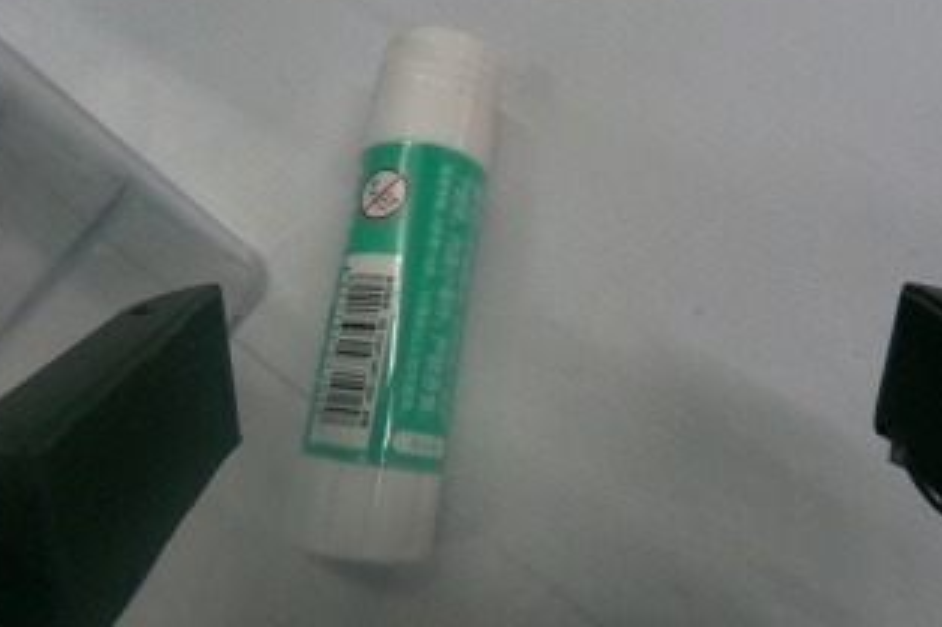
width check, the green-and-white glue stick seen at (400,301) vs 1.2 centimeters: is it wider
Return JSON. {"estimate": true}
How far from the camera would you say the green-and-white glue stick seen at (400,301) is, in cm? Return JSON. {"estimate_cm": 11.1}
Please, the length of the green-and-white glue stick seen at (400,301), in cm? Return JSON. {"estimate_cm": 9.7}
